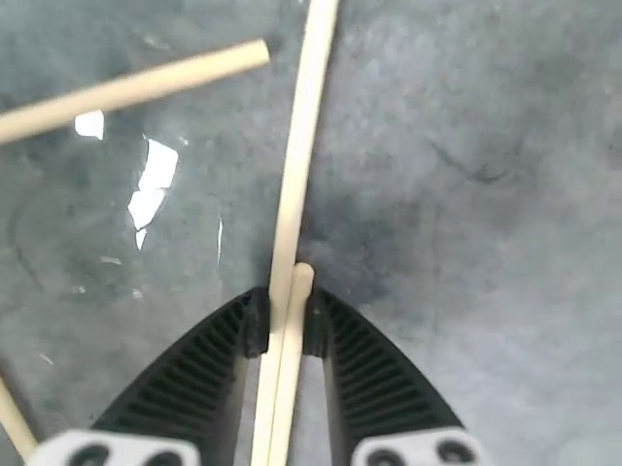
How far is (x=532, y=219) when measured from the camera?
105 mm

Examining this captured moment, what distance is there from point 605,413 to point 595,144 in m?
0.084

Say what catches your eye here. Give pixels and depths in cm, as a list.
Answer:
- tabletop (485,194): 10.2 cm

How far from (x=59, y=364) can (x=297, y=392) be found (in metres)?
0.066

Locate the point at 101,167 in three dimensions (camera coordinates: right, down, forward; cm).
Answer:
(-4.9, -1.5, 9.9)

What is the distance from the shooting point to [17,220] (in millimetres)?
104

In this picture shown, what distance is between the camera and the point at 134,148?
9.7 cm

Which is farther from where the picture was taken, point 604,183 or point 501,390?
point 501,390

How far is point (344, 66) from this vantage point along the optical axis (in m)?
0.090

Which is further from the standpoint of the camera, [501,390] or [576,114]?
[501,390]

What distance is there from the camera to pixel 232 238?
10.6 centimetres

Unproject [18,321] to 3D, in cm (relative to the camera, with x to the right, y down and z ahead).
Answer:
(-8.0, 2.3, 11.6)

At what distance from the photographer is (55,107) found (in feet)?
0.306

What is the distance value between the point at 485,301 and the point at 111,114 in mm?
100

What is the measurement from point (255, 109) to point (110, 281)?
5.7cm

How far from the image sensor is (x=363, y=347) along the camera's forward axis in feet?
0.329

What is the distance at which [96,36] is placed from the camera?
8.8cm
